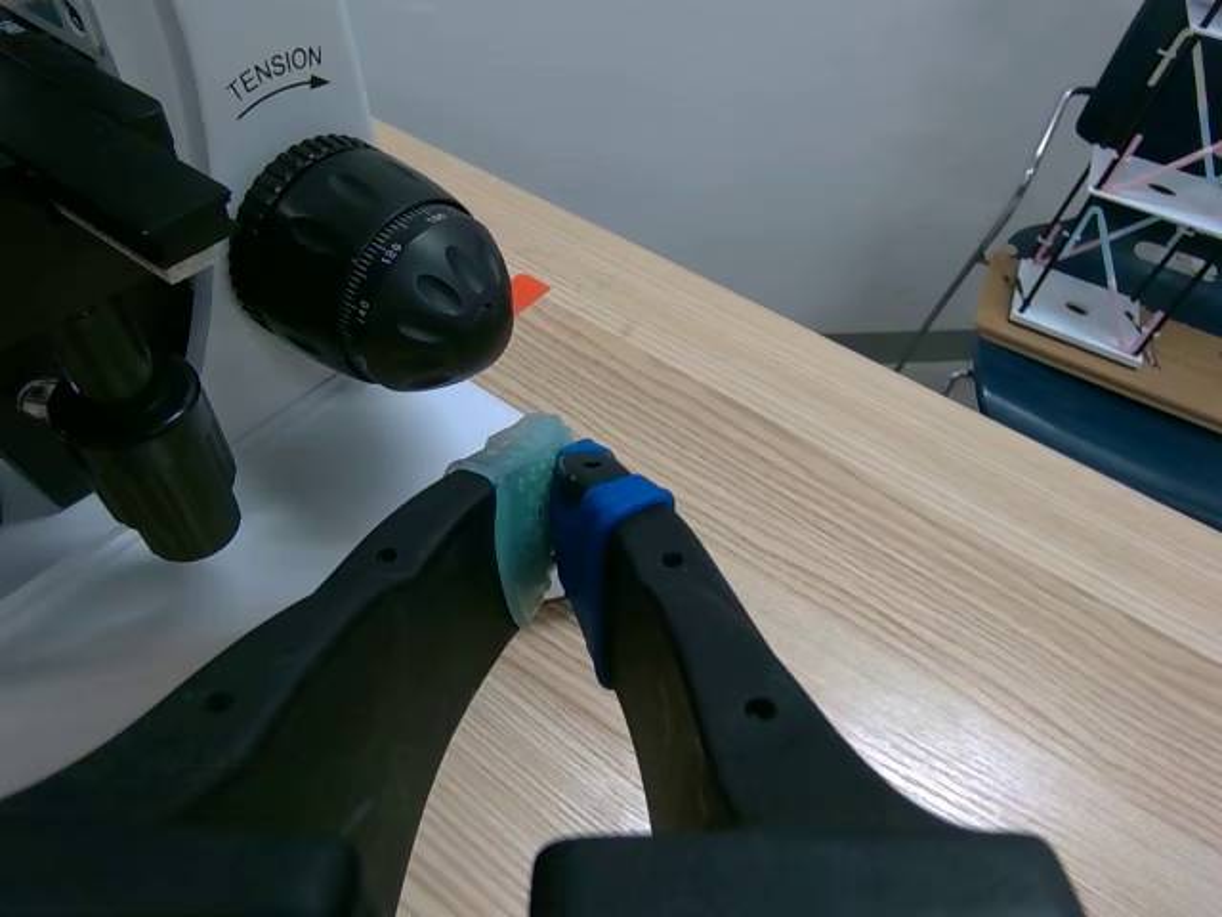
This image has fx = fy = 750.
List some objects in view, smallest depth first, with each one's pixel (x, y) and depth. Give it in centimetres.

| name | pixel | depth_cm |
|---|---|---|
| brown wooden board | [1014, 635] | 29.0 |
| orange paper piece | [526, 289] | 39.5 |
| blue chair | [1177, 463] | 81.4 |
| brown wooden board | [1186, 383] | 86.7 |

